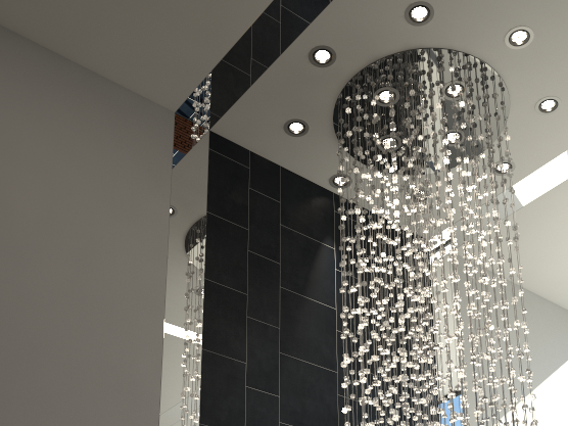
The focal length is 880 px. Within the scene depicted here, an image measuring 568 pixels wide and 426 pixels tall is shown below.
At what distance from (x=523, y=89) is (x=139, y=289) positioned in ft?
10.2

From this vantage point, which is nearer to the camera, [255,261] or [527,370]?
[527,370]

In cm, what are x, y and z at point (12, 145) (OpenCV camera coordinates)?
(-170, -38, 602)

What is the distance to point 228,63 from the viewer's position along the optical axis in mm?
6674

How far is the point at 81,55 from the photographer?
664 cm

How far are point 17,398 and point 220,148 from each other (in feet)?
9.06

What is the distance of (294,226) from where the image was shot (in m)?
7.28

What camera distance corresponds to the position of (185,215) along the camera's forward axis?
6627 mm

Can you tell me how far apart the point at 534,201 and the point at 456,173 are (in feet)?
2.70

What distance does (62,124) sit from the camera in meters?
6.36

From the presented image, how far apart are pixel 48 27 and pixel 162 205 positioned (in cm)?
130

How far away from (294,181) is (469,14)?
76.4 inches

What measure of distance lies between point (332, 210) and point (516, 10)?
217cm

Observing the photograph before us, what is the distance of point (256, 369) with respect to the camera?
6.32 meters

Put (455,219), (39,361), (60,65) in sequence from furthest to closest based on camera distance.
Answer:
(455,219) > (60,65) > (39,361)

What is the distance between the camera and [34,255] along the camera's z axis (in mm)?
5695

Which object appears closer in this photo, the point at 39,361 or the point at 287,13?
the point at 39,361

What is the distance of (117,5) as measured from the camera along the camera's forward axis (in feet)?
20.7

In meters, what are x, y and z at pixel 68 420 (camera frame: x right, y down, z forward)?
(-1.30, 1.21, 5.24)

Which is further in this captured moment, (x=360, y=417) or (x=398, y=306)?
(x=360, y=417)

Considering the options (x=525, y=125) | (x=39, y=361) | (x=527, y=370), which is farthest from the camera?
(x=525, y=125)

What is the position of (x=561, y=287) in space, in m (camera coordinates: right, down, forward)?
(2.79, 0.71, 8.94)

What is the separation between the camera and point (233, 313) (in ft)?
21.2
